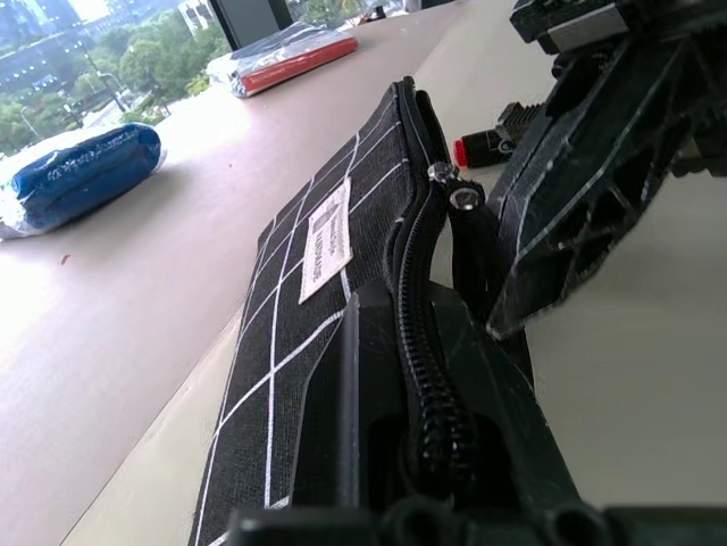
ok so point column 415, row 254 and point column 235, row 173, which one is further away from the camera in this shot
Point column 235, row 173

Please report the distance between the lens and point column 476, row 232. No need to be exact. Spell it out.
One hundred three millimetres

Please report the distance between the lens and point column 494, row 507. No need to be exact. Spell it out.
Fifty-eight millimetres

